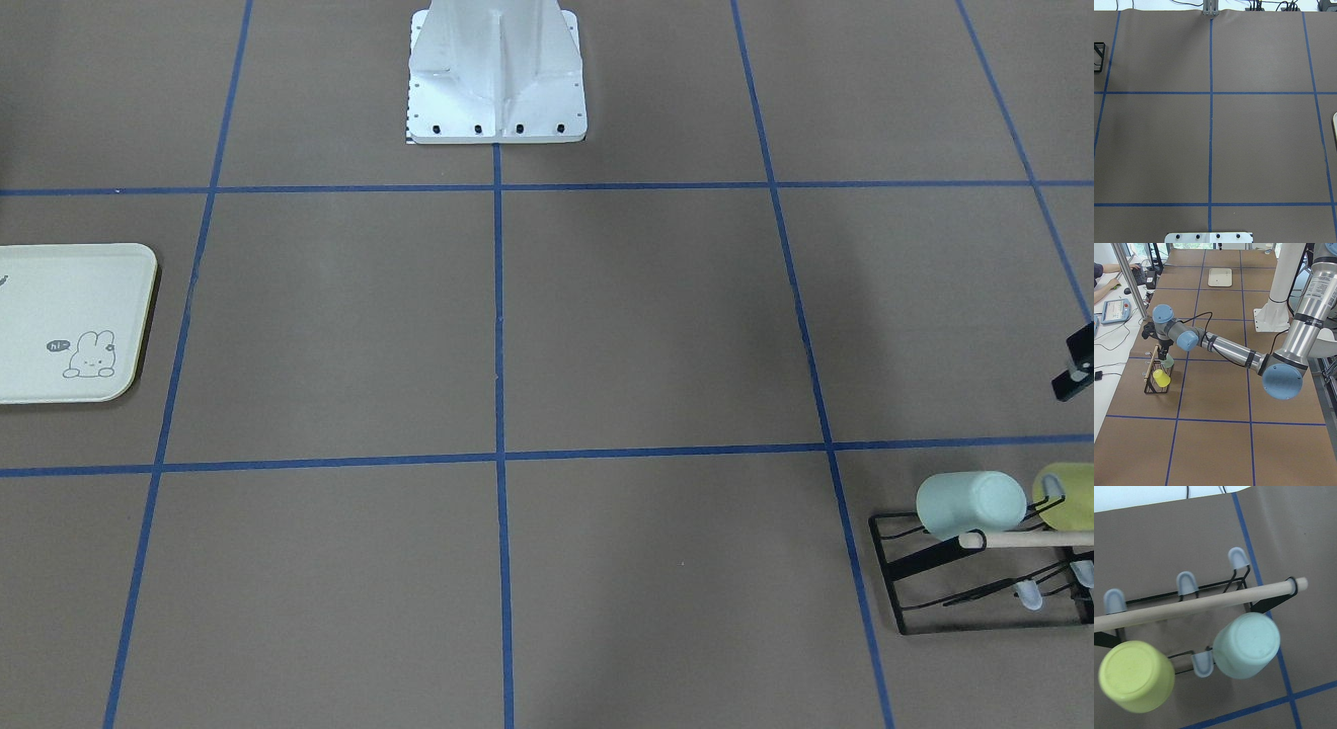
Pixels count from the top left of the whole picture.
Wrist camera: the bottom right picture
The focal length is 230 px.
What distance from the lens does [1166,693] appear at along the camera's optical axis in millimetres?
269

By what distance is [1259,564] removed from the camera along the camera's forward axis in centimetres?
44.4

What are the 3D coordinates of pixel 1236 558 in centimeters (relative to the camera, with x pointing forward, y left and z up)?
(26.5, -2.3, 5.5)

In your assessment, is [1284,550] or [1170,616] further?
[1284,550]

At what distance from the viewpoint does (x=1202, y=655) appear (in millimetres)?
244

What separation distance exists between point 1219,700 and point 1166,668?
168mm

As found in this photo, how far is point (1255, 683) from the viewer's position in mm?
398

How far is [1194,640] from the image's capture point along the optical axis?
398mm

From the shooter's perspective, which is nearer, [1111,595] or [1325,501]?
[1111,595]

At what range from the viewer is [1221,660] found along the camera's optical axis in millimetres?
281

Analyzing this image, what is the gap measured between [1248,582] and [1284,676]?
17.9cm

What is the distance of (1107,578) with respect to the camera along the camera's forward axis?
1.333ft

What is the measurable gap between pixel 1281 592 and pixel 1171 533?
10.81 inches

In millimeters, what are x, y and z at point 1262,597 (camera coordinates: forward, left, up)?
(241, -48, 10)

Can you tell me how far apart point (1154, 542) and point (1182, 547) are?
0.164 feet

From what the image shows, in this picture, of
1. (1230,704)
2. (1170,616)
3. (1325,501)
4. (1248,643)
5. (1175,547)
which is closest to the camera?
(1170,616)

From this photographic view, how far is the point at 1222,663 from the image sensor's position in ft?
0.923

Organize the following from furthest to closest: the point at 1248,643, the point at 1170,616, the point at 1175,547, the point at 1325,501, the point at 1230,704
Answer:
the point at 1325,501 → the point at 1175,547 → the point at 1230,704 → the point at 1248,643 → the point at 1170,616

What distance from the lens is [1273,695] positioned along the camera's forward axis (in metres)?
0.397

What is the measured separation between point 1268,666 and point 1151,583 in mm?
250

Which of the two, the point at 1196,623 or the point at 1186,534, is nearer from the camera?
the point at 1196,623

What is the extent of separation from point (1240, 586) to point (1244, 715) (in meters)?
0.220

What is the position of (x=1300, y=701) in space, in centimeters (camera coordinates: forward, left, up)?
(40.0, -14.6, -16.1)
